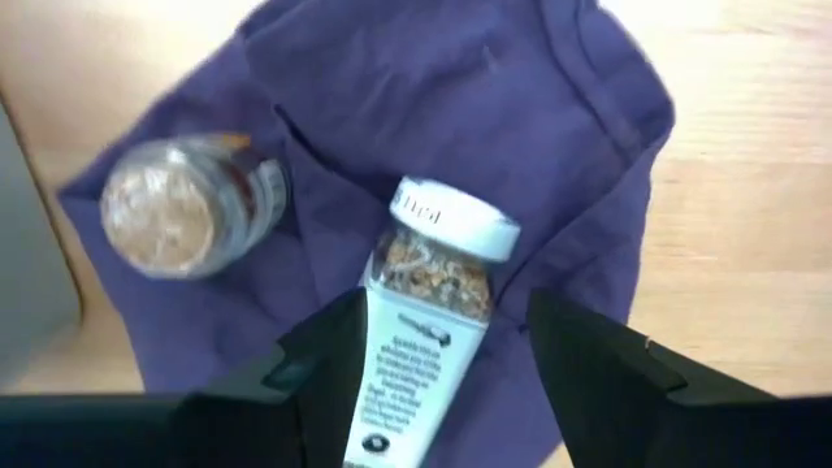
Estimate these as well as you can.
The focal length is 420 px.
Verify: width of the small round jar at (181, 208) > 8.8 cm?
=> No
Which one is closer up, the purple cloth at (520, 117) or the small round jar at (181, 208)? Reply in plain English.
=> The purple cloth at (520, 117) and the small round jar at (181, 208) differ in depth, and the closer of them is the small round jar.
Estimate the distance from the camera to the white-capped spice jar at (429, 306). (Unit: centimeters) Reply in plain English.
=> Measured from the camera, the white-capped spice jar at (429, 306) is 13.1 cm away.
